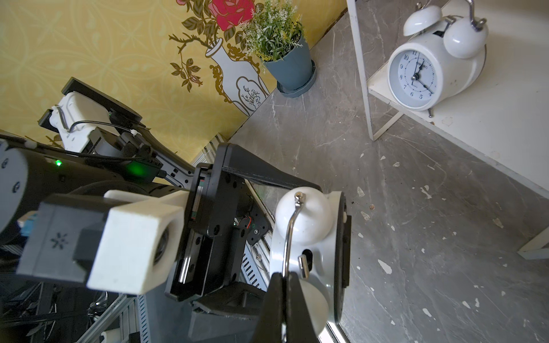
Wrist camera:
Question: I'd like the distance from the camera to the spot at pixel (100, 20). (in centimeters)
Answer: 41.5 cm

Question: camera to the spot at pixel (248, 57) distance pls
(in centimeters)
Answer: 63.4 cm

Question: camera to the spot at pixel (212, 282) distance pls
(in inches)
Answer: 6.2 in

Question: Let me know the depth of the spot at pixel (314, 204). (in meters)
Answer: 0.116 m

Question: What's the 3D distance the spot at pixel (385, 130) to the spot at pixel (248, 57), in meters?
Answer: 0.476 m

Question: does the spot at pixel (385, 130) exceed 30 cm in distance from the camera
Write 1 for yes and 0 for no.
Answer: 1

